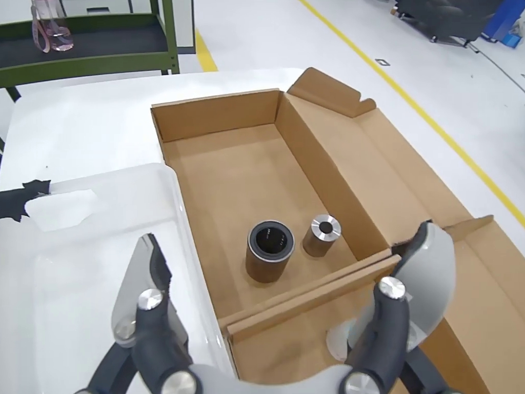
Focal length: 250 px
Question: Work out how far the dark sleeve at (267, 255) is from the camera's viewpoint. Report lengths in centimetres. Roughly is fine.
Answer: 26 centimetres.

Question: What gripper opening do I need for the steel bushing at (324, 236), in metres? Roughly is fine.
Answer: 0.04 metres.

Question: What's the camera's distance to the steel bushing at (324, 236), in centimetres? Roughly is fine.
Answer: 30 centimetres.

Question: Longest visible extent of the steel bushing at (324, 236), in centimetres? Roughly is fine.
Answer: 6 centimetres.

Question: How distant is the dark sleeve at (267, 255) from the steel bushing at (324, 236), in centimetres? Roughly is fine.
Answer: 8 centimetres.

